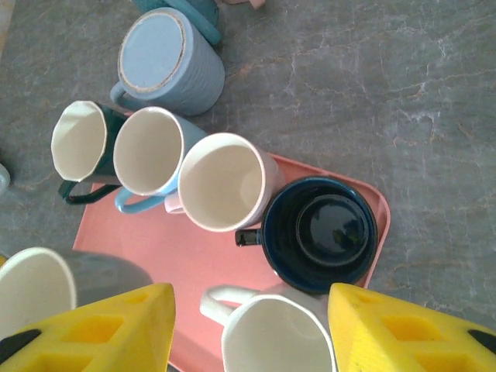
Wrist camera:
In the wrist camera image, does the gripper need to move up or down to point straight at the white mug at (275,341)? Down.
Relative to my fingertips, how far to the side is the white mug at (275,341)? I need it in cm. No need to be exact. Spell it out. Right by two centimetres.
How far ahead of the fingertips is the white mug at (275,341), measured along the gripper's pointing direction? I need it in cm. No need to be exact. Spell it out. Ten centimetres.
